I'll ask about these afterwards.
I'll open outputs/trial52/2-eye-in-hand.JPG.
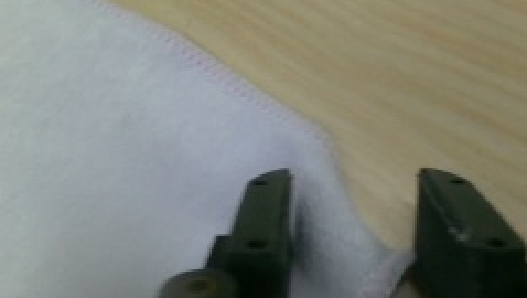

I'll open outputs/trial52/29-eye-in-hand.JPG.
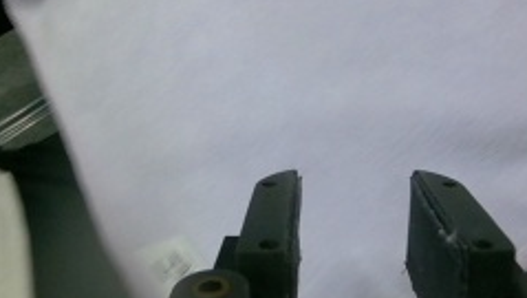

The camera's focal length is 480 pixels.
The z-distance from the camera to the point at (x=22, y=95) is 1504 mm.
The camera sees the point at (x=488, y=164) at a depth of 190 mm.
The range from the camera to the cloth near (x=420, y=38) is 237 mm.
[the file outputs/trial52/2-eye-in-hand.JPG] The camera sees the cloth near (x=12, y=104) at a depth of 144 mm.
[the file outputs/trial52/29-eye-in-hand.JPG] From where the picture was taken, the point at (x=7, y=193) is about 318 mm away.
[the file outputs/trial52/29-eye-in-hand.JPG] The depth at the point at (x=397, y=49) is 238 mm.
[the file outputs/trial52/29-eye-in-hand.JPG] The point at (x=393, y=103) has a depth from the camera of 220 mm.
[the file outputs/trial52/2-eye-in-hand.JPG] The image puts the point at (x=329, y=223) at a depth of 95 mm.
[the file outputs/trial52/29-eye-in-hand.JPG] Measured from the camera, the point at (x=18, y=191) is 329 mm away.
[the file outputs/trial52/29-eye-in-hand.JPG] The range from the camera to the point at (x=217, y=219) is 207 mm.
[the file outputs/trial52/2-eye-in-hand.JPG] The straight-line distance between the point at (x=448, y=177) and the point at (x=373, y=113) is 46 mm.
